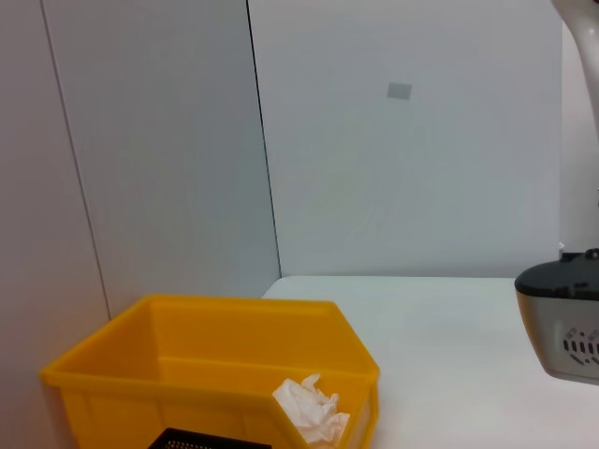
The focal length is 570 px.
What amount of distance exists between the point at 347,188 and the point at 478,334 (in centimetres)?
28.9

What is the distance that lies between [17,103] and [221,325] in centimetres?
24.2

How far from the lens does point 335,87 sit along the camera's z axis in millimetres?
791

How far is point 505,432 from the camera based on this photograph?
475mm

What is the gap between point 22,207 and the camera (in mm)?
401

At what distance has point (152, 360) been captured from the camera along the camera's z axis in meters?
0.53

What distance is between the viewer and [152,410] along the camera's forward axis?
39.0 cm

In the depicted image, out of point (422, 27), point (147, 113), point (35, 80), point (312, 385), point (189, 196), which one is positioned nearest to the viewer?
point (35, 80)

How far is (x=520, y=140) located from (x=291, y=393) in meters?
0.49

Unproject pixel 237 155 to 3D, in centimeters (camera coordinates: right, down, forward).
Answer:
(-7.2, -9.2, 74.3)

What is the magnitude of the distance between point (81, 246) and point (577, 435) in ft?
1.39

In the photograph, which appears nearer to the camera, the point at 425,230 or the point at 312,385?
the point at 312,385

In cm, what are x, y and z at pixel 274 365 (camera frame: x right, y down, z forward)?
(-1.6, 12.2, 50.0)

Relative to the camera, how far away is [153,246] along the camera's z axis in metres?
0.55

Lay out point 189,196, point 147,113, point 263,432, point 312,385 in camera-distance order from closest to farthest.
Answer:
point 263,432 < point 312,385 < point 147,113 < point 189,196

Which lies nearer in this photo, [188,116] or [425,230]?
[188,116]

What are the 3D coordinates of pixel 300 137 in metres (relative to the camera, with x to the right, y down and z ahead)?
(0.012, -0.128, 0.823)

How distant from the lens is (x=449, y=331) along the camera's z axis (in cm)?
65.1

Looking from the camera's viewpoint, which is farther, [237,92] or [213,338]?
[237,92]

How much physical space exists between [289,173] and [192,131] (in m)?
0.24

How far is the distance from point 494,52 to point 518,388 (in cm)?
42.5

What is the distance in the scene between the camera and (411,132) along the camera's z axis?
2.577ft

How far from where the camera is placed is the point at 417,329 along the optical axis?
665mm
